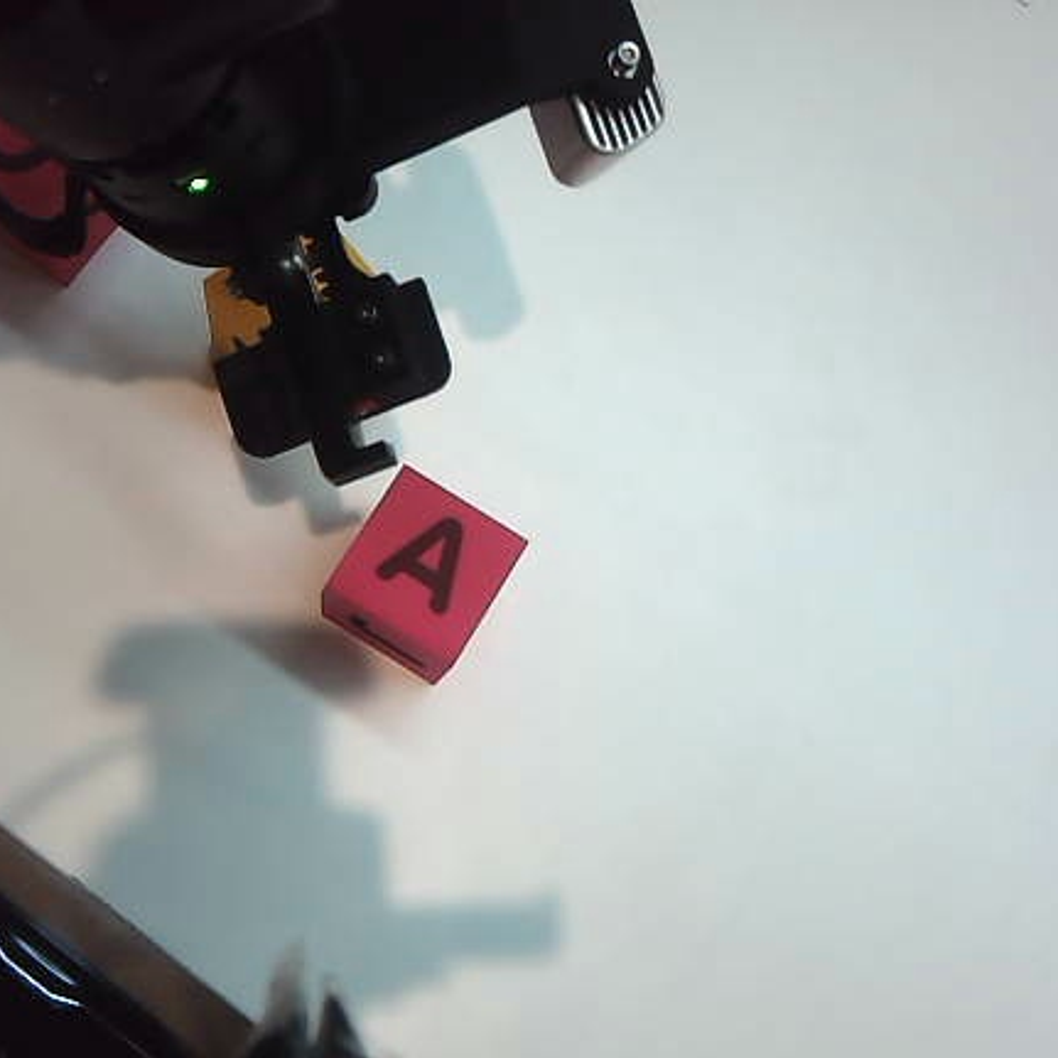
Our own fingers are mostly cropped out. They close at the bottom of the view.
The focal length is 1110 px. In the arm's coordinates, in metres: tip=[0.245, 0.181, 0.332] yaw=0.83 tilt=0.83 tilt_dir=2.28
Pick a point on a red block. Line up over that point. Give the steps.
Red block: pixel (1, 153)
Where the gripper would land: (288, 927)
Error right in the picture ≈ -0.111 m
Error up in the picture ≈ 0.256 m
Picture right, in the arm's axes = (cos(yaw), sin(yaw)) = (cos(0.83), sin(0.83)) = (0.675, 0.738)
Picture up, in the arm's axes = (-sin(yaw), cos(yaw)) = (-0.738, 0.675)
Move = error right × picture right + error up × picture up = -0.111 × (0.675, 0.738) + 0.256 × (-0.738, 0.675) = (-0.264, 0.091) m
Target = tip + move = (0.245, 0.181) + (-0.264, 0.091) = (-0.019, 0.272) m
Distance to move = √((-0.264)² + 0.091²) = 0.279 m
Already lined up (within 0.02 m)? 0.279 ≥ 0.02, so no
